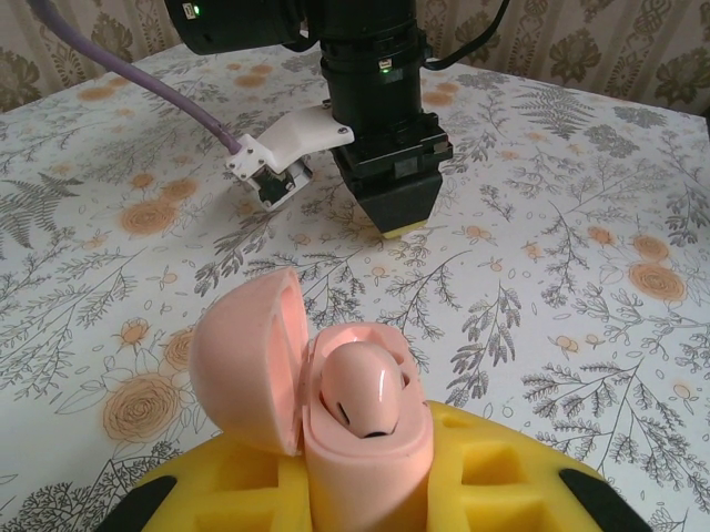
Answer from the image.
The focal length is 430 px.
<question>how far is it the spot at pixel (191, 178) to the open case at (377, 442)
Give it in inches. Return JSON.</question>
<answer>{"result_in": 15.1}</answer>
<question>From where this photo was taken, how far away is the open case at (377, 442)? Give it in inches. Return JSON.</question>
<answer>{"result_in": 2.4}</answer>
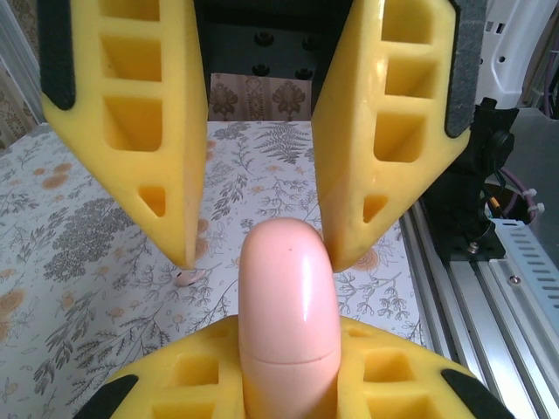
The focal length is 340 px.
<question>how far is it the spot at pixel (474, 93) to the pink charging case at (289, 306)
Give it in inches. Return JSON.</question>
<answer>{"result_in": 2.3}</answer>
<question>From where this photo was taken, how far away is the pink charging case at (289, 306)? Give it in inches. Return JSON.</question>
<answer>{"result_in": 2.4}</answer>
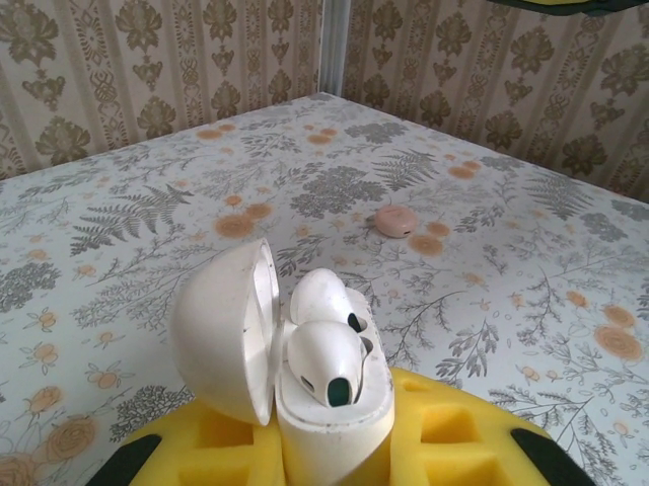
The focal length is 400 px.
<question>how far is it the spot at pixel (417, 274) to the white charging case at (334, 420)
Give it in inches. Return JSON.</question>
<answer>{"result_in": 14.4}</answer>
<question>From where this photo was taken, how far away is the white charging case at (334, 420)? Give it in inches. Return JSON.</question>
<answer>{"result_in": 2.3}</answer>
